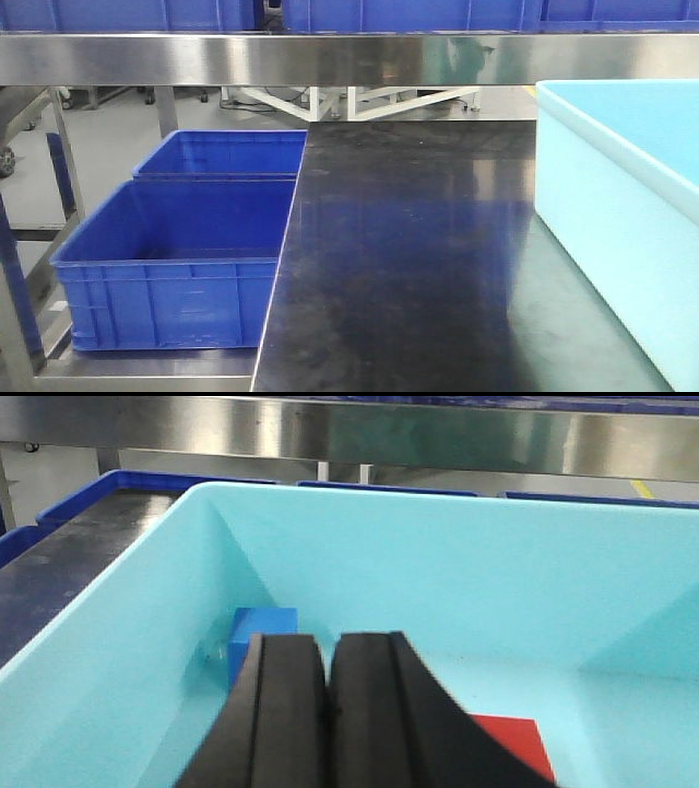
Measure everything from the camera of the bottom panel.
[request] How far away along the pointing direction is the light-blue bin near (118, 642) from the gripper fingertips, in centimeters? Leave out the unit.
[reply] 11.9
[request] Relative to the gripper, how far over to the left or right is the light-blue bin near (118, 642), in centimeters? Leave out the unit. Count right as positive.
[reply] -8.7
